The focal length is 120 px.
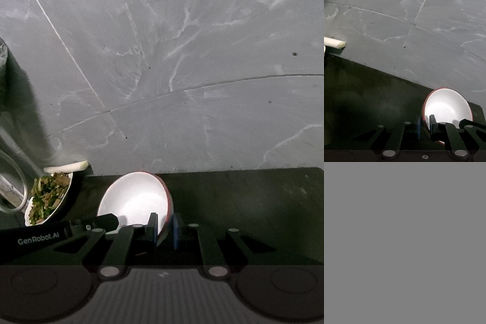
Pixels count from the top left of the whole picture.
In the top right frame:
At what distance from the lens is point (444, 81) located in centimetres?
31.8

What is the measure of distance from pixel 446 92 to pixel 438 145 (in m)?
0.128

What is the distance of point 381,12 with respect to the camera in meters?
0.216

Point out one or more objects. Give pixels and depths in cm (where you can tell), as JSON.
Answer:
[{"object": "pale leek stalk", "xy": [326, 40]}, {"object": "grey stone floor", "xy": [456, 33], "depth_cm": 22.2}]

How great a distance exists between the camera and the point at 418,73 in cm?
31.5

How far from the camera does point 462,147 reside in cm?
5.5

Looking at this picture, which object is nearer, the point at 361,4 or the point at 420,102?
the point at 361,4

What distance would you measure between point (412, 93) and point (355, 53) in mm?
181

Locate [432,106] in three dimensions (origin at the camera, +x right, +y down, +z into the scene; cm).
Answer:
(4.3, 4.1, 18.6)

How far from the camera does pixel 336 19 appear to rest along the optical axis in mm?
231

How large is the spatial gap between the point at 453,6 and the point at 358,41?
0.222m

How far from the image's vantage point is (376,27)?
24.0cm

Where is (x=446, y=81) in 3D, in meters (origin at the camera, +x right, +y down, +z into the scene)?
(0.112, 0.001, 0.318)

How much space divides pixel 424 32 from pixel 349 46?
0.189 m

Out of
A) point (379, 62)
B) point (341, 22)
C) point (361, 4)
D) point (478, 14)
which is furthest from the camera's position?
point (379, 62)

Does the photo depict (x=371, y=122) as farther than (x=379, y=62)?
No

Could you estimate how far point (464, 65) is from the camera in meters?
0.272

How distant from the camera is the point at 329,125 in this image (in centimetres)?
18.3
